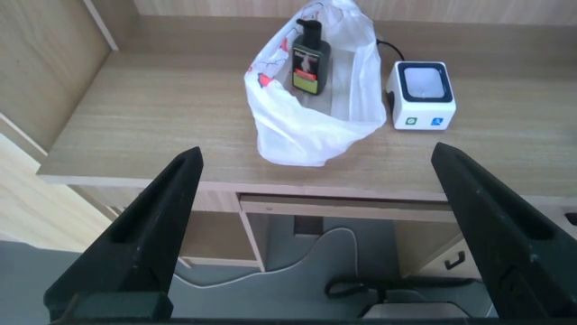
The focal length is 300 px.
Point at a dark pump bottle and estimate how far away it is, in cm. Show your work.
Location: (311, 49)
Edge pixels: (308, 92), (314, 20)
Apparent size = √((314 - 308)² + (92 - 20)²) = 72 px
Physical size ≈ 13.2 cm
Depth = focal length · physical size / apparent size = 300 · 13.2 / 72 = 55.0 cm
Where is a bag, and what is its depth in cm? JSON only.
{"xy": [307, 134], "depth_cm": 44.6}
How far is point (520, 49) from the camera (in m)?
0.681
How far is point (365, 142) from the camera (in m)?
0.531
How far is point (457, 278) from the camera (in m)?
1.085
